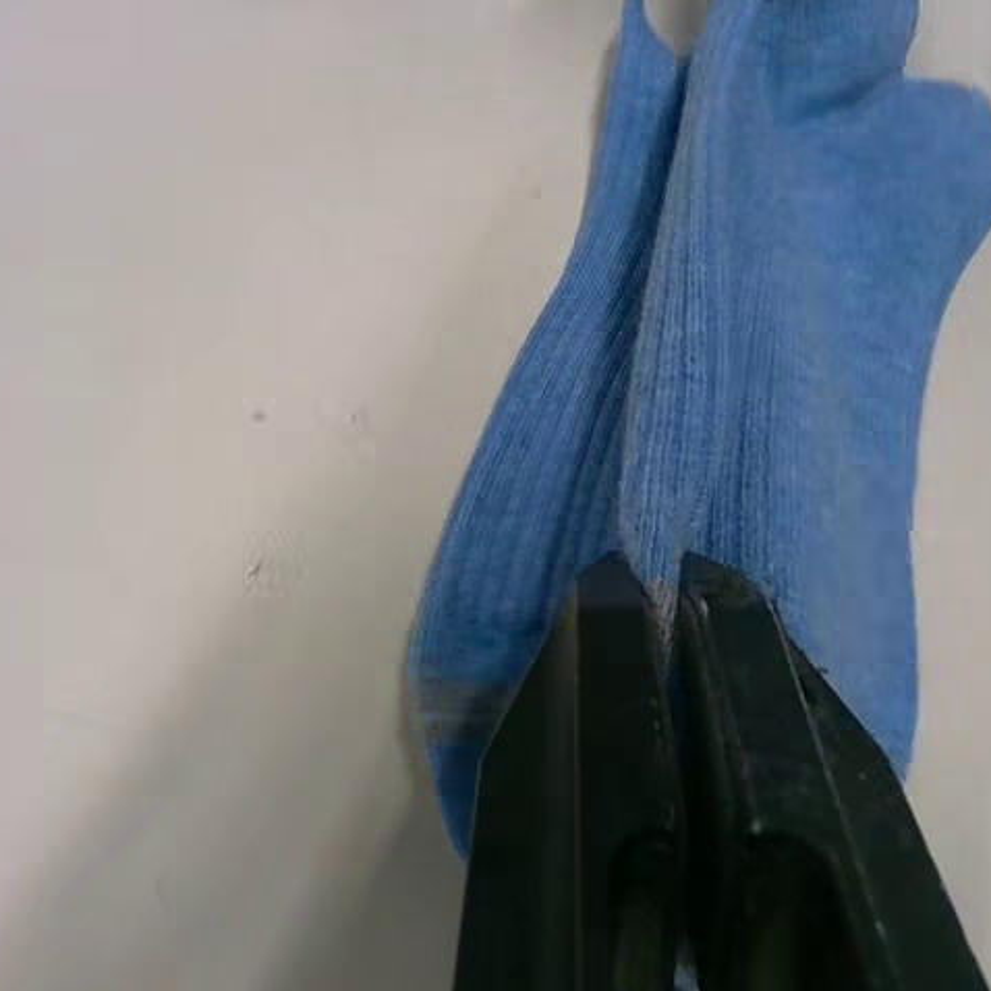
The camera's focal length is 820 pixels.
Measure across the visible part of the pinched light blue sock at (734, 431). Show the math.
Real size ~ 7.3 cm
Opposite edges: (503, 391), (914, 463)
Size in pixels = sqrt((914 - 503)**2 + (463 - 391)**2) = 417 px
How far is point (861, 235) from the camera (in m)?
0.160
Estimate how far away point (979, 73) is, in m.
0.218
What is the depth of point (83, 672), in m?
0.122
